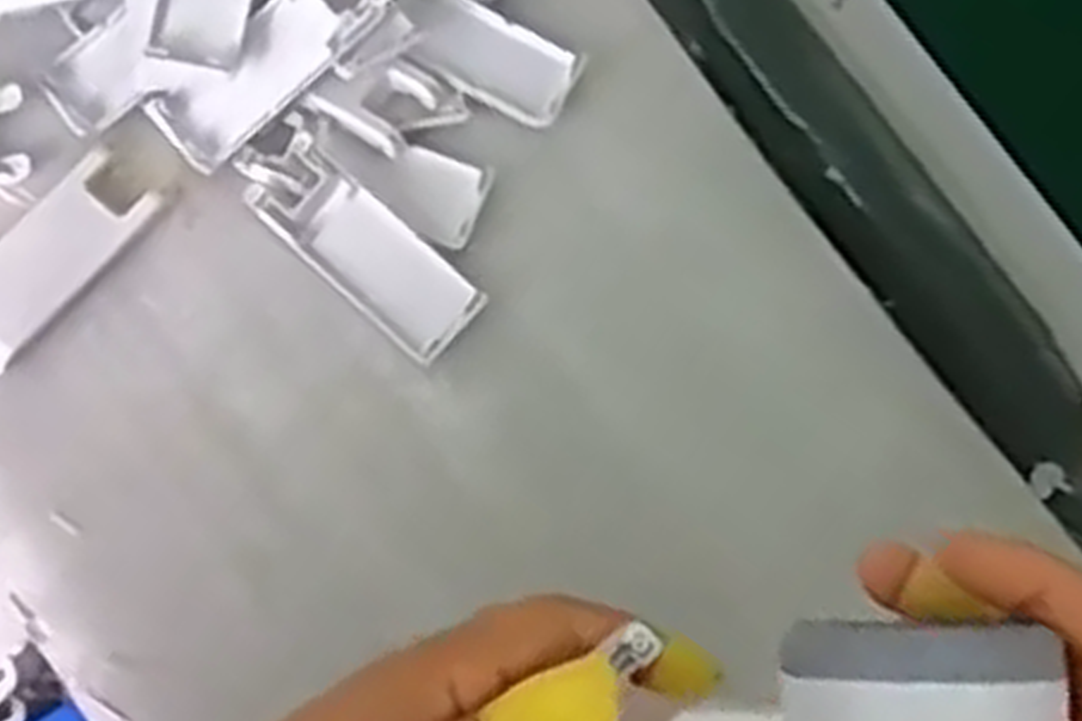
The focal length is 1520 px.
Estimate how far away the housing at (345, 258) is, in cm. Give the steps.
Edge pixels: (253, 146), (460, 338)
Actual size ≈ 11.8 cm
Apparent size = √((460 − 253)² + (338 − 146)²) = 282 px
Distance = focal length × actual size / apparent size = 1520 × 11.8 / 282 = 63.6 cm
